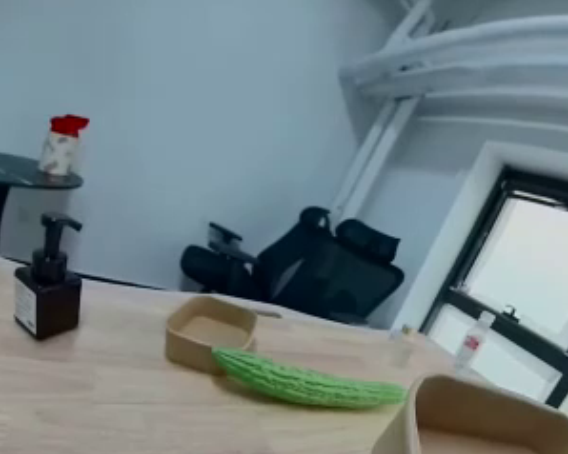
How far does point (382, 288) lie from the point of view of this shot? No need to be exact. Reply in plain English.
It's roughly 1.2 m from the lens.

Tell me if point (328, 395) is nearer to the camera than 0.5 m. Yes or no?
yes

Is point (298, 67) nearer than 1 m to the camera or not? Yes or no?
no

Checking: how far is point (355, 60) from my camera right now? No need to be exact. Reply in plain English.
2.1 m from the camera.

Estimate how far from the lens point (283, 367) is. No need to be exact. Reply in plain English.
Maybe 0.3 m.

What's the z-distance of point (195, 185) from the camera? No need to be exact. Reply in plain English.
The camera is 2.0 m from point (195, 185).

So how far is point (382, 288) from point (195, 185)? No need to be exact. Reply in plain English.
Around 1.3 m, point to point.

